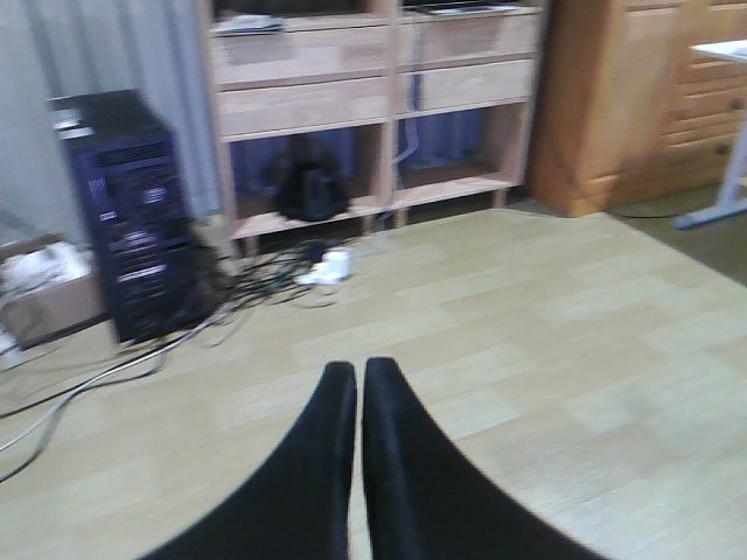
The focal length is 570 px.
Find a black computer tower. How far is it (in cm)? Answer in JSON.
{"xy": [130, 210], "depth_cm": 142.5}
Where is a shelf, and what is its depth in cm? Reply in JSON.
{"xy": [309, 105], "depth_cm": 174.7}
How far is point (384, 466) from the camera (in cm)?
8.6
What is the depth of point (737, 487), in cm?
117.6
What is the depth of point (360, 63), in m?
1.848
